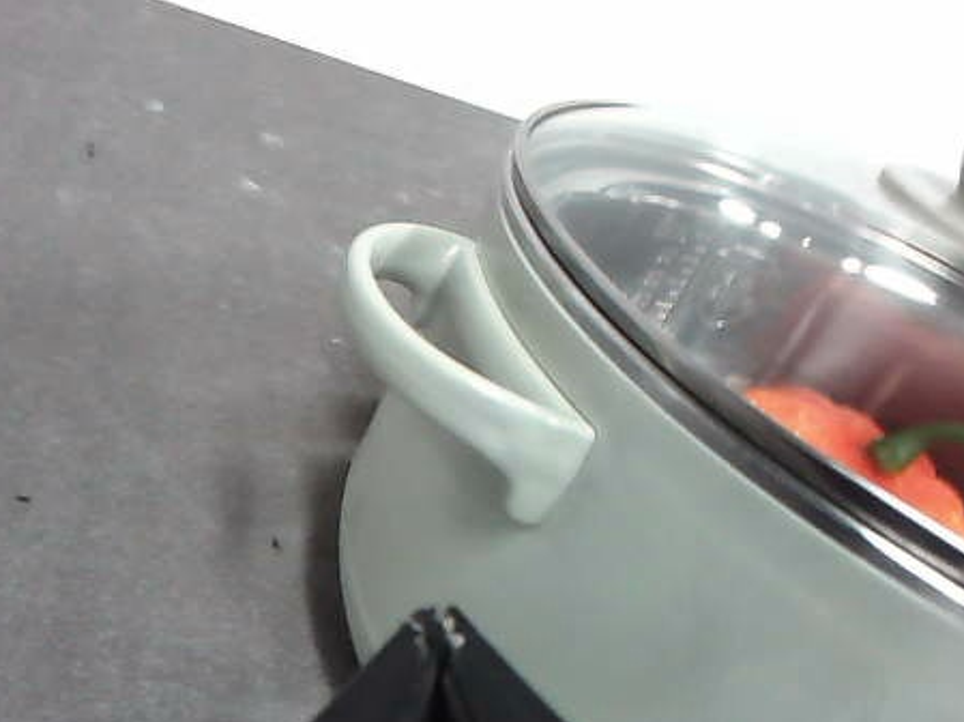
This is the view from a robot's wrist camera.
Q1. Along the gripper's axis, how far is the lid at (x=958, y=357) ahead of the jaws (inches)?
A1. 6.3 in

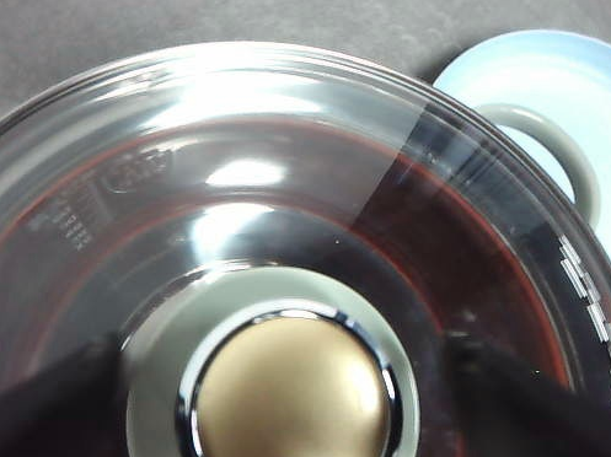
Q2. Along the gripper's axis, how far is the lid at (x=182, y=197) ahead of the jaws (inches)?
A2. 2.4 in

